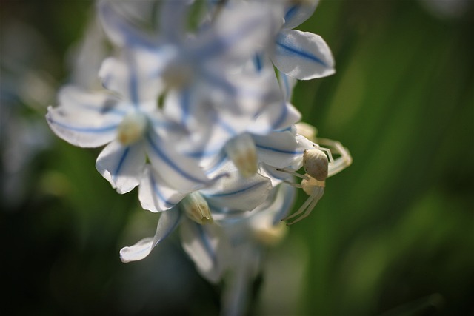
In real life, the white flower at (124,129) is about 2.6 centimeters long.
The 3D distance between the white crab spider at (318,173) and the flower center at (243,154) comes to 1.6 centimeters.
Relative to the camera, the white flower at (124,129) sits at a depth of 15.1 centimeters.
